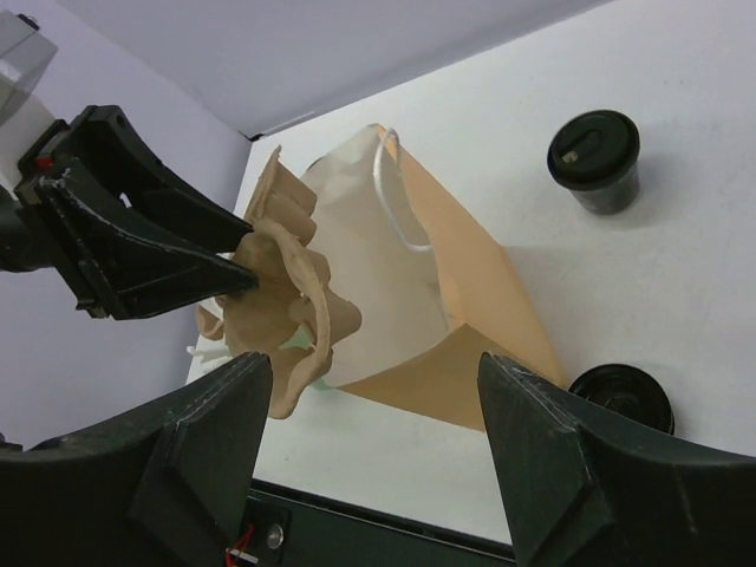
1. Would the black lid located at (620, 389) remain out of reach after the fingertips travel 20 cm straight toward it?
Yes.
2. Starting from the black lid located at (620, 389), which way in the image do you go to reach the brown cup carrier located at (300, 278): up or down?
Up.
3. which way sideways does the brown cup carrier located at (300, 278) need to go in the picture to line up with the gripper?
Right.
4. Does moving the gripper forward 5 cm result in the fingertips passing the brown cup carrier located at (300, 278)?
No.
